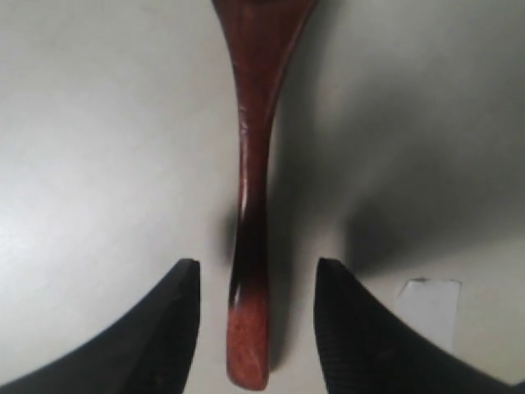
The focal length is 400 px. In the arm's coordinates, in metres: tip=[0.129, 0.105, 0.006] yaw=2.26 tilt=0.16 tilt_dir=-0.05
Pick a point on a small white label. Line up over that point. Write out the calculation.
Small white label: at (428, 308)
Spot straight below the gripper: (260, 283)
Gap right in the picture ≈ 0.055 m
Gap up in the picture ≈ -0.014 m
Picture right, in the arm's axes = (cos(yaw), sin(yaw)) = (cos(2.26), sin(2.26)) = (-0.636, 0.772)
Picture up, in the arm's axes = (-sin(yaw), cos(yaw)) = (-0.772, -0.636)
Move = gap right × picture right + gap up × picture up = 0.055 × (-0.636, 0.772) + (-0.014) × (-0.772, -0.636) = (-0.024, 0.051) m
Target = tip + move = (0.129, 0.105) + (-0.024, 0.051) = (0.105, 0.156) m
Length of the move = √((-0.024)² + 0.051²) = 0.056 m
Already lined up (within 0.02 m)? 0.056 ≥ 0.02, so no
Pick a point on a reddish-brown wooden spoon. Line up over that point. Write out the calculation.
Reddish-brown wooden spoon: at (250, 164)
Spot straight below the gripper: (260, 283)
Gap right in the picture ≈ -0.004 m
Gap up in the picture ≈ 0.037 m
Picture right, in the arm's axes = (cos(yaw), sin(yaw)) = (cos(2.26), sin(2.26)) = (-0.636, 0.772)
Picture up, in the arm's axes = (-sin(yaw), cos(yaw)) = (-0.772, -0.636)
Move = gap right × picture right + gap up × picture up = -0.004 × (-0.636, 0.772) + 0.037 × (-0.772, -0.636) = (-0.026, -0.027) m
Target = tip + move = (0.129, 0.105) + (-0.026, -0.027) = (0.103, 0.078) m
Length of the move = √((-0.026)² + (-0.027)²) = 0.037 m
Already lined up (within 0.02 m)? 0.037 ≥ 0.02, so no
